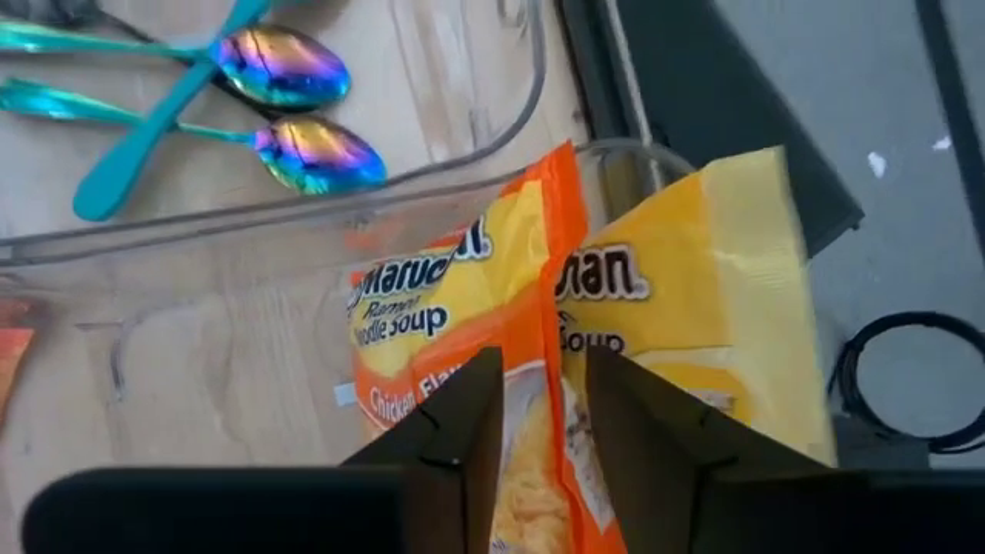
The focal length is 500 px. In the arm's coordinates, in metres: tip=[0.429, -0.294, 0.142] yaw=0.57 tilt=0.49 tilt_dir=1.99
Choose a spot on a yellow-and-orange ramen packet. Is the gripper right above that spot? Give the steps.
Yellow-and-orange ramen packet: pixel (447, 339)
Spot straight below the gripper: (530, 362)
Offset right in the picture: about -0.022 m
Offset up in the picture: about 0.007 m
Picture right, in the arm's axes = (cos(yaw), sin(yaw)) = (cos(0.57), sin(0.57)) = (0.842, 0.540)
Picture up, in the arm's axes = (-sin(yaw), cos(yaw)) = (-0.540, 0.842)
Move = offset right * picture right + offset up * picture up = -0.022 * (0.842, 0.540) + 0.007 * (-0.540, 0.842) = (-0.022, -0.006) m
New position = tip + move = (0.429, -0.294) + (-0.022, -0.006) = (0.407, -0.300) m
Length of the move = sqrt((-0.022)^2 + (-0.006)^2) = 0.023 m
Lined up (within 0.02 m)? 0.023 >= 0.02, so no
